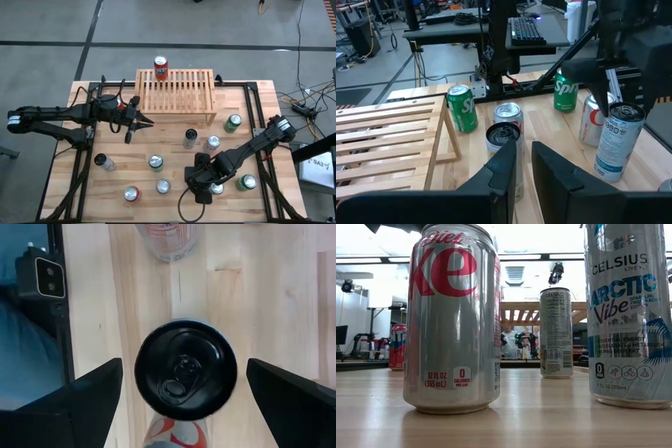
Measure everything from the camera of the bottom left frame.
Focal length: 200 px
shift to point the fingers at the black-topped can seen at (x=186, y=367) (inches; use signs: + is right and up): -0.1, 0.0
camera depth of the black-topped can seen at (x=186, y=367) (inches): 4.3
